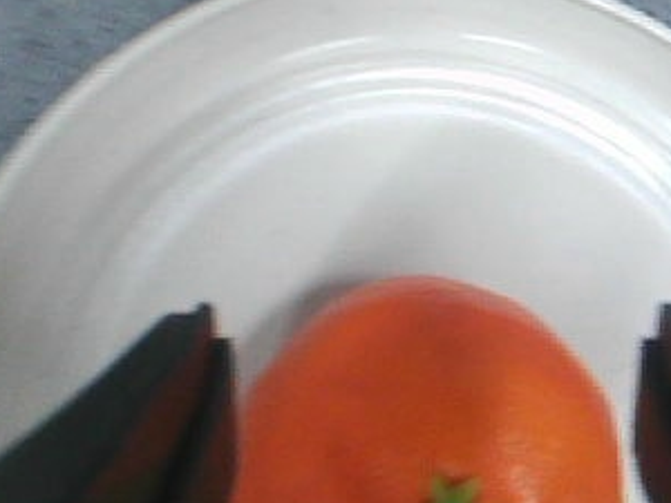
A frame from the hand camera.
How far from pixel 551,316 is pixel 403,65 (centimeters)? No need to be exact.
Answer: ~6 cm
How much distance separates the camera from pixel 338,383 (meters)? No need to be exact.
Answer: 0.18 m from the camera.
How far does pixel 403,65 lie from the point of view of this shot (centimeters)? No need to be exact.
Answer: The camera is 23 cm from pixel 403,65.
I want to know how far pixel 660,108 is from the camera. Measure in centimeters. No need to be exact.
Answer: Somewhere near 24 cm.
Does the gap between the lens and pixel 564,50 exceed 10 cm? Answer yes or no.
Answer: Yes
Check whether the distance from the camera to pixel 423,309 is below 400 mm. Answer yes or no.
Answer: Yes
